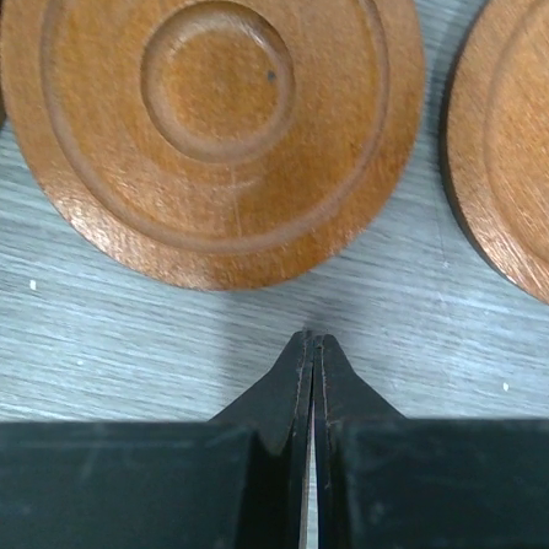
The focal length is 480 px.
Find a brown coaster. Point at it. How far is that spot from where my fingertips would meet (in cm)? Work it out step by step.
Where the fingertips would meet: pixel (312, 344), depth ~ 14.9 cm
Brown coaster: pixel (219, 133), depth ~ 13.0 cm
Forward = object depth - fingertip depth = 13.0 - 14.9 = -1.9 cm
Right of the fingertips ~ -2.5 cm
Down from the fingertips ~ -5.9 cm
Distance = sqrt(forward**2 + right**2 + down**2) = sqrt((-1.9)**2 + (-2.5)**2 + (-5.9)**2) = 6.7 cm
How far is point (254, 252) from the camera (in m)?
0.136
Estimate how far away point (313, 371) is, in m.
0.110
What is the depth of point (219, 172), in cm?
13.2
